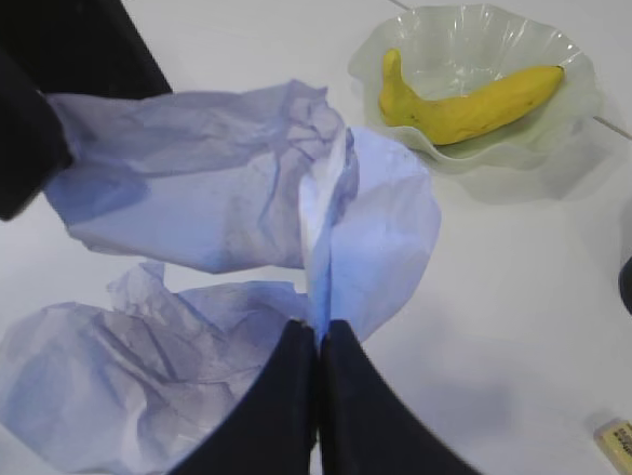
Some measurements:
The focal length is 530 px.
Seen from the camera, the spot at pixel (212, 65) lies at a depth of 59.6 cm.
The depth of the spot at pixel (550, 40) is 51.6 cm.
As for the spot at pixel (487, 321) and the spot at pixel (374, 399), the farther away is the spot at pixel (487, 321).
